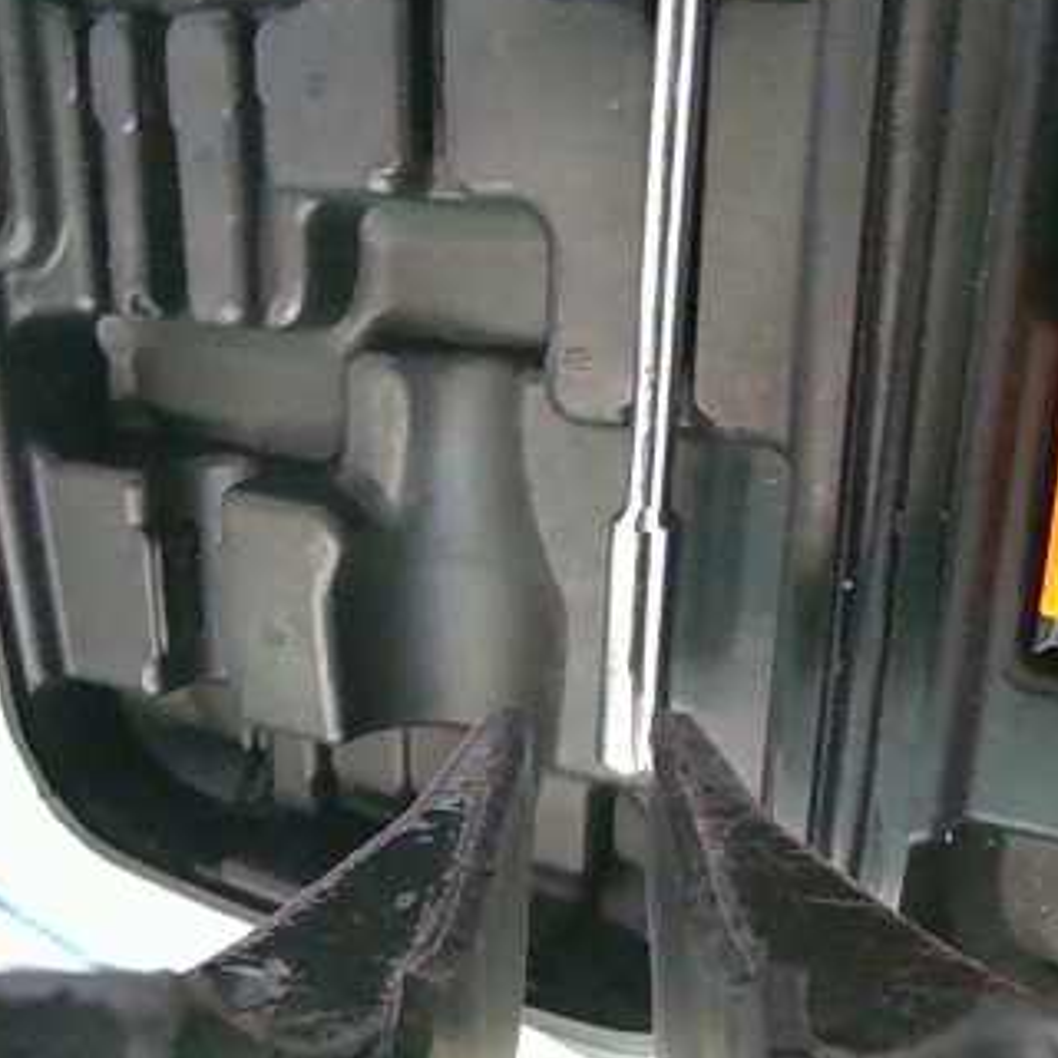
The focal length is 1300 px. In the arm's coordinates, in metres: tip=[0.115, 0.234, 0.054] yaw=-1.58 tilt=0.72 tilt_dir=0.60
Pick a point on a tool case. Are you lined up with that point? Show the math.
Tool case: at (285, 71)
Going straight down, the gripper lands at: (651, 674)
Gap right in the picture ≈ -0.056 m
Gap up in the picture ≈ 0.073 m
Picture right, in the arm's axes = (cos(yaw), sin(yaw)) = (cos(-1.58), sin(-1.58)) = (-0.009, -1.000)
Picture up, in the arm's axes = (-sin(yaw), cos(yaw)) = (1.000, -0.009)
Move = gap right × picture right + gap up × picture up = -0.056 × (-0.009, -1.000) + 0.073 × (1.000, -0.009) = (0.074, 0.055) m
Goal = tip + move = (0.115, 0.234) + (0.074, 0.055) = (0.189, 0.289) m
Distance to move = √(0.074² + 0.055²) = 0.092 m
Lined up (within 0.02 m)? 0.092 ≥ 0.02, so no
